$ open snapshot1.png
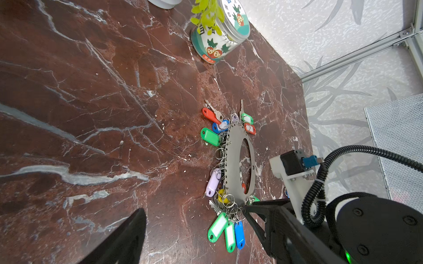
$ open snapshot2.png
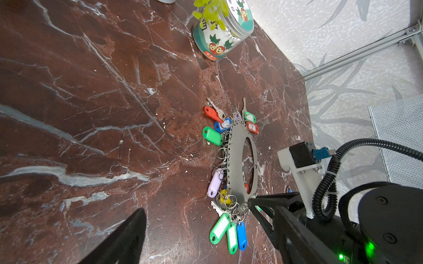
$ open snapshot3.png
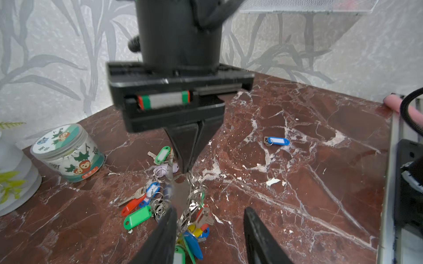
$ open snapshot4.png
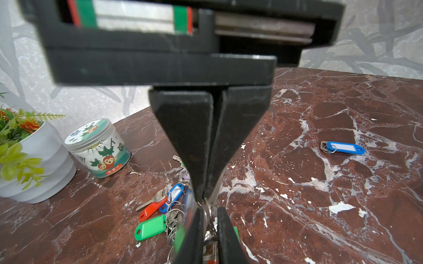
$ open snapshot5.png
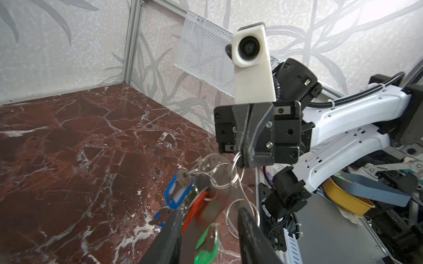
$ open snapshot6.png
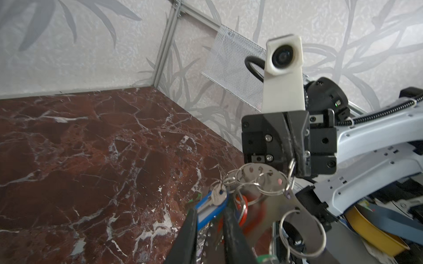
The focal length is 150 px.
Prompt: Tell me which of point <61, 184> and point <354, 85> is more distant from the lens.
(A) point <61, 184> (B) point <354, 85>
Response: (B)

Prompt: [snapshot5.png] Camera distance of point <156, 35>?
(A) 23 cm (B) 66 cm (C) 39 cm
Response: (B)

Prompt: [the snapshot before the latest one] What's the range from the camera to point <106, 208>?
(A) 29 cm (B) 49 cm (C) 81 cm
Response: (A)

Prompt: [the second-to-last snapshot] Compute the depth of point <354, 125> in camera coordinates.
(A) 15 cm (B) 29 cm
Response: (B)

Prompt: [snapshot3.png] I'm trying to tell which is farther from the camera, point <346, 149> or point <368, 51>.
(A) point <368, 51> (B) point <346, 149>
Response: (A)

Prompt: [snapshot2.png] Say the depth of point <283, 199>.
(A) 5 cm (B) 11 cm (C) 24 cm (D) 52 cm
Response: (C)

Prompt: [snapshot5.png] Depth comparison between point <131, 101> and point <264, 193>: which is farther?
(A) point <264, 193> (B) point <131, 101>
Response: (B)

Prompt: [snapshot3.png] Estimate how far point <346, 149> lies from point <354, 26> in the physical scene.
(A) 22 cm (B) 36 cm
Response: (B)

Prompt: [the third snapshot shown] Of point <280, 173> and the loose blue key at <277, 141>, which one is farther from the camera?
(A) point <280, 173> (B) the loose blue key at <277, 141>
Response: (B)

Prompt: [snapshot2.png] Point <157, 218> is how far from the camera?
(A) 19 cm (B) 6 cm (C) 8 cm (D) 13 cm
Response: (A)

